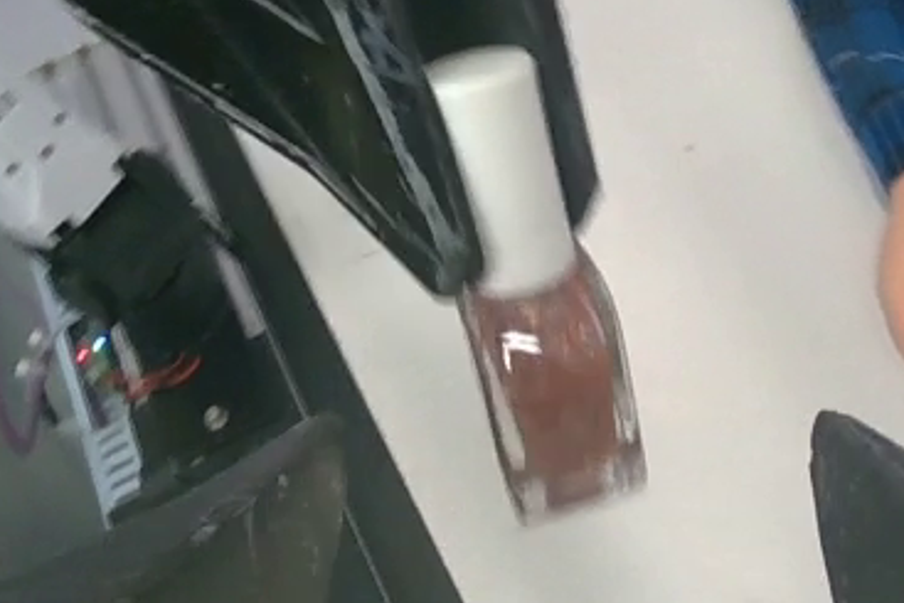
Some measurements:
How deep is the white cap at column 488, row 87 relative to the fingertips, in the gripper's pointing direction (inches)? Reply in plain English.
Moving straight along its axis, the tool tip reaches the level of the white cap after 0.6in.

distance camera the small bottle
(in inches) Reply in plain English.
The depth of the small bottle is 5.1in.

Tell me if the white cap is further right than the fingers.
No.

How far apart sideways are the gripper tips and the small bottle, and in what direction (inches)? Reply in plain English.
To line the gripper up with the small bottle, it needs to move 0.2in to the left.

